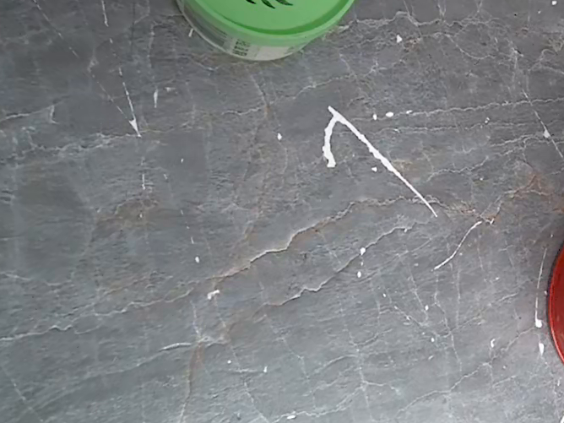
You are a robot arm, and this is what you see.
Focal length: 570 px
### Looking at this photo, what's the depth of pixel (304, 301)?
That's 256 millimeters.

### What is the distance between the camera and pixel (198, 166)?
The depth is 248 millimeters.

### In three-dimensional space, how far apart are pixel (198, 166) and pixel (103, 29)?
Around 58 millimeters.

